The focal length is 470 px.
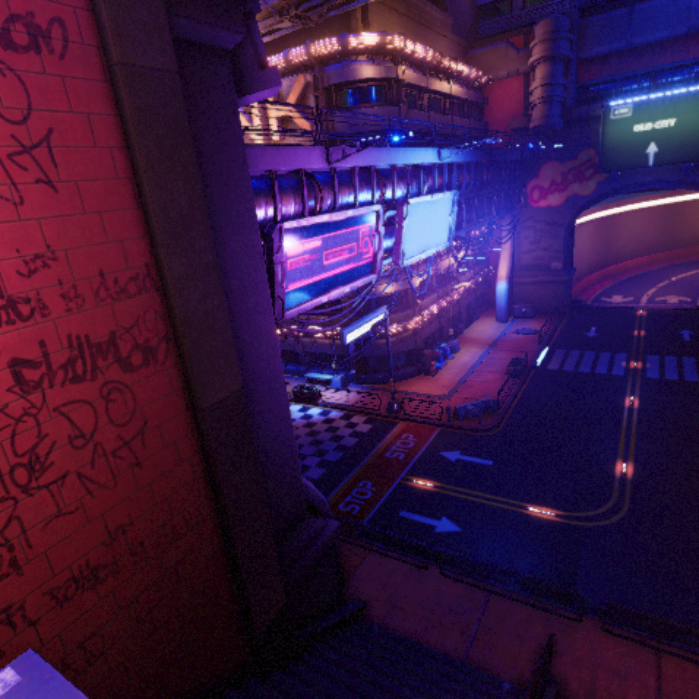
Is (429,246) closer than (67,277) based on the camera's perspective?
No

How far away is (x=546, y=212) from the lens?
151ft

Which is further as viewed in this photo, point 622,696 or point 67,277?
point 622,696

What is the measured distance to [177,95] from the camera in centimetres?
851

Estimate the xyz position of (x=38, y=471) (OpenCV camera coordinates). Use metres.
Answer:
(-4.87, 1.91, 7.16)

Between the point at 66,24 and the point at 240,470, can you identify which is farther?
the point at 240,470

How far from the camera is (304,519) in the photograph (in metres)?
14.9

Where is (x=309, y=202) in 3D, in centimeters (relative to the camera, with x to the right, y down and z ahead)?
(-142, -512, 1636)

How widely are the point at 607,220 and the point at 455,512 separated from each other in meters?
52.5

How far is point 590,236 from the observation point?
57.3 metres

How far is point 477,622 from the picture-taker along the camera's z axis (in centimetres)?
1583

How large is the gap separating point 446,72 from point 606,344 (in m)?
25.7

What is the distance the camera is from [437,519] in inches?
833

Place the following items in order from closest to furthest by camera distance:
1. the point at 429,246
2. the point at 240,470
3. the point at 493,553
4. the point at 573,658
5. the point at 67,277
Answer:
1. the point at 67,277
2. the point at 240,470
3. the point at 573,658
4. the point at 493,553
5. the point at 429,246

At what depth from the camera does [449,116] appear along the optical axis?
39.2m

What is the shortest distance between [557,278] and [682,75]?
60.5 ft

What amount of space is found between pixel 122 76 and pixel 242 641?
1237cm

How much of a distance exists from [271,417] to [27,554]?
6.81 meters

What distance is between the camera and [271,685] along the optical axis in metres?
11.7

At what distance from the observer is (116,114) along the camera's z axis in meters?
7.87

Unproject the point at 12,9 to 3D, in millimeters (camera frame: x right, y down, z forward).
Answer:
(-4729, -4760, 6496)

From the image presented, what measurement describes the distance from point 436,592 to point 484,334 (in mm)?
31098

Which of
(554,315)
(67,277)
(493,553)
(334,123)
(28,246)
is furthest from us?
(554,315)
